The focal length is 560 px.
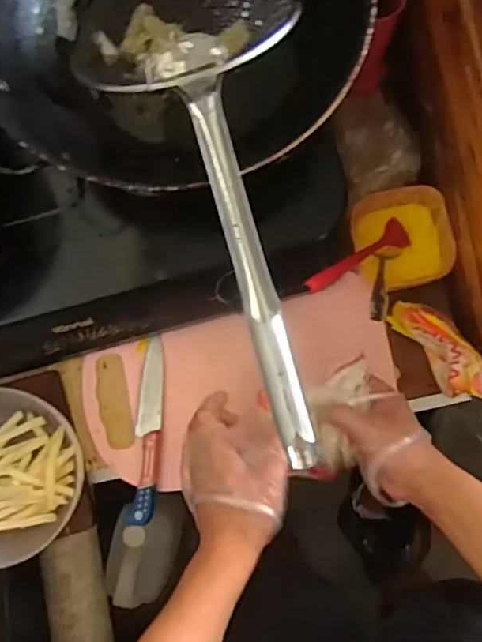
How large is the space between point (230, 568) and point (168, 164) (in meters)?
0.37

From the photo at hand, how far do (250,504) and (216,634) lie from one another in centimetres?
9.7

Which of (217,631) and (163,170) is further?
(163,170)

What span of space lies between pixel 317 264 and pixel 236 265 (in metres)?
0.19

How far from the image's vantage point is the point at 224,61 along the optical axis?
0.40 meters

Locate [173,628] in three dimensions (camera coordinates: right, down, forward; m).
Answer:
(-0.048, 0.223, 0.402)

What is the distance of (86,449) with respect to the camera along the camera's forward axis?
0.62 metres

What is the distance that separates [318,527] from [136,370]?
0.74 meters

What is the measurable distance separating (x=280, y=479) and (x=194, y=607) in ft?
0.38

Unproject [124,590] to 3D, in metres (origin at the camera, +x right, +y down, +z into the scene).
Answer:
(-0.216, 0.504, 1.043)

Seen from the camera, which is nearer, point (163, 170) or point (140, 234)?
point (163, 170)

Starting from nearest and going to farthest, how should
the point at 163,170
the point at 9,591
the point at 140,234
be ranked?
1. the point at 163,170
2. the point at 140,234
3. the point at 9,591

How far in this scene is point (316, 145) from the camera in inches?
21.18

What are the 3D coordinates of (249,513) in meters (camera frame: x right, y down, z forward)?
(0.007, 0.155, 0.445)

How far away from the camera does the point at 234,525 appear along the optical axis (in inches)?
17.33

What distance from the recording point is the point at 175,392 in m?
0.63

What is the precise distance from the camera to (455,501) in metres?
0.44

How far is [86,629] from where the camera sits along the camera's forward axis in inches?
42.31

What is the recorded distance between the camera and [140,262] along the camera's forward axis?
2.296ft

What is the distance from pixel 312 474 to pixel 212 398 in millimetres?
119

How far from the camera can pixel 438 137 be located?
54.6 centimetres

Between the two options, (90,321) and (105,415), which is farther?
(105,415)

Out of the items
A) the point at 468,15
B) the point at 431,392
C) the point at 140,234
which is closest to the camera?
the point at 468,15
